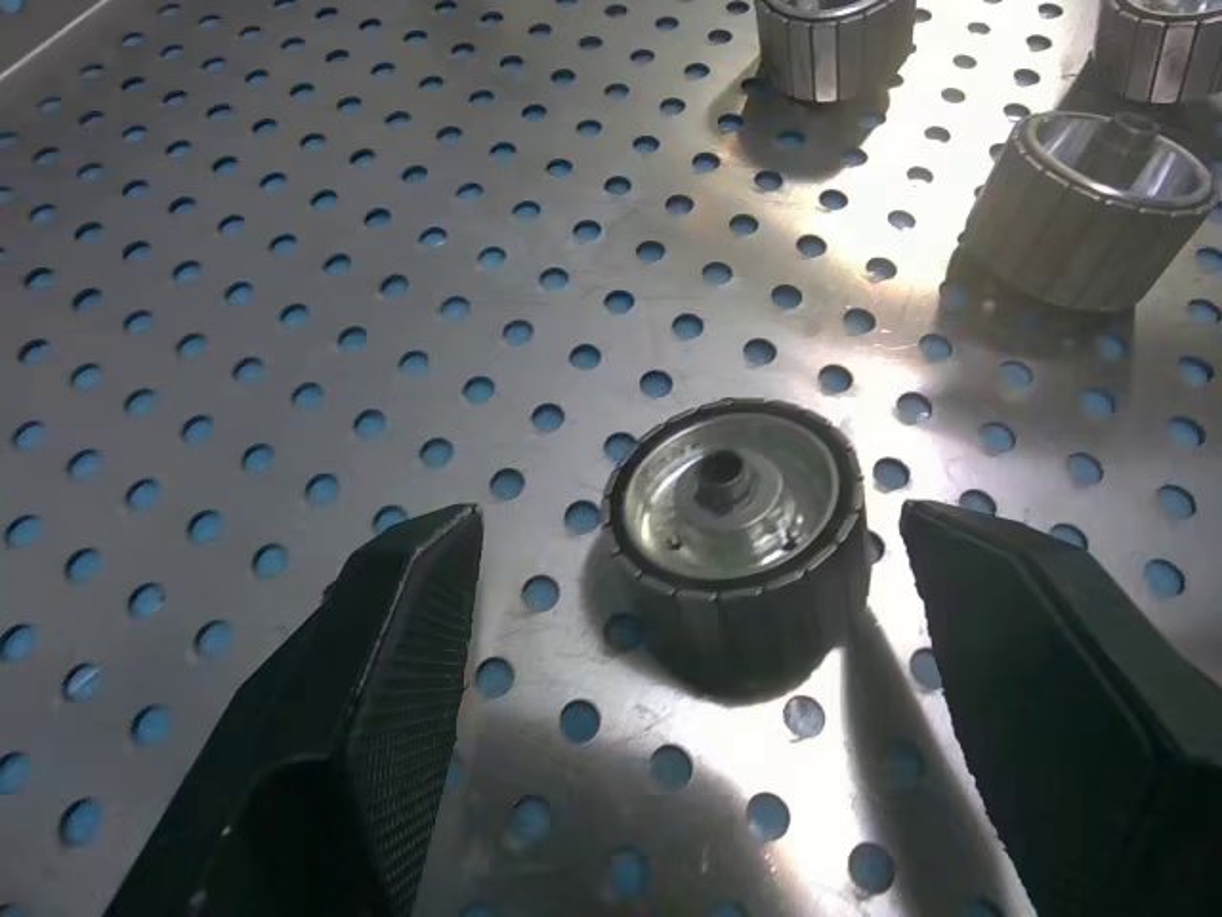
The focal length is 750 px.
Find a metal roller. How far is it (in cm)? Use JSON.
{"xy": [1089, 205], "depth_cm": 12.3}
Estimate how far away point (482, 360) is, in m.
0.143
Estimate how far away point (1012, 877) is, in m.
0.095
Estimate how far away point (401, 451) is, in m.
0.133
